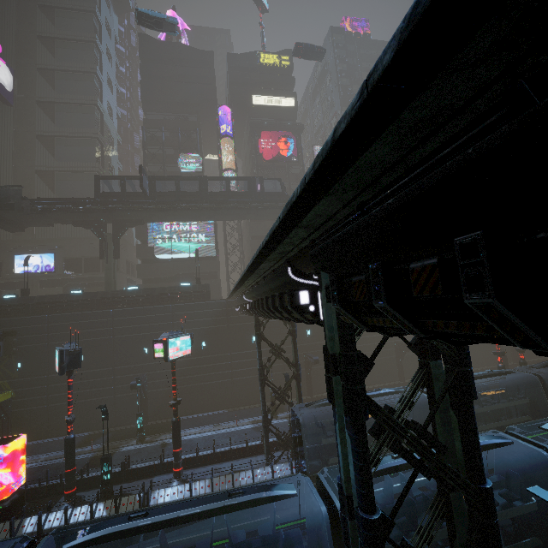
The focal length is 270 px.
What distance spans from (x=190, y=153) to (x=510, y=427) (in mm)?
47052

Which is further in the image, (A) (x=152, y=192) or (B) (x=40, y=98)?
(B) (x=40, y=98)

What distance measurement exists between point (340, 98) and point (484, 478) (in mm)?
57791

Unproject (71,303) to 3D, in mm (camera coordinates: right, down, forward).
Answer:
(-21410, 3123, 28969)

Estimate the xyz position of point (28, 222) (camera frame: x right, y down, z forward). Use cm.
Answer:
(-2901, -613, 3241)

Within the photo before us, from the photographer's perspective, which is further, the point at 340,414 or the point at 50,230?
the point at 50,230

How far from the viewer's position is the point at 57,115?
150ft

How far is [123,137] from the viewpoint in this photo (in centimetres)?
6969

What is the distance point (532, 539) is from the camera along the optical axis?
8773mm

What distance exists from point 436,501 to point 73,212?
38.0 metres

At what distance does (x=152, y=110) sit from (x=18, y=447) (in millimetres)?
47192

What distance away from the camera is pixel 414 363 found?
3550cm

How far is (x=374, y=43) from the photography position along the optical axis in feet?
181

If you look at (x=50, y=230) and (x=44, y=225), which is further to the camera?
(x=50, y=230)

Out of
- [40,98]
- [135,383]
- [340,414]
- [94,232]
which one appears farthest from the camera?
[40,98]

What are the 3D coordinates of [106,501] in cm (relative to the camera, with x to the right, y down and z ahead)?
(-944, 1282, 1545)

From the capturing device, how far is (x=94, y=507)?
1520 cm

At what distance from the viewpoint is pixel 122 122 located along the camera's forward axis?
69.9 meters

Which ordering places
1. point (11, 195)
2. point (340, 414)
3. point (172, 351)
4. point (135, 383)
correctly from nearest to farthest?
1. point (340, 414)
2. point (172, 351)
3. point (135, 383)
4. point (11, 195)

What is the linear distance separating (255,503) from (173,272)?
121ft

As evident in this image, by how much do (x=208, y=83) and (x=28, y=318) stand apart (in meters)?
44.7

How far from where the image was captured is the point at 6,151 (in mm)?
42906

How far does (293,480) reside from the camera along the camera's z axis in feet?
55.0
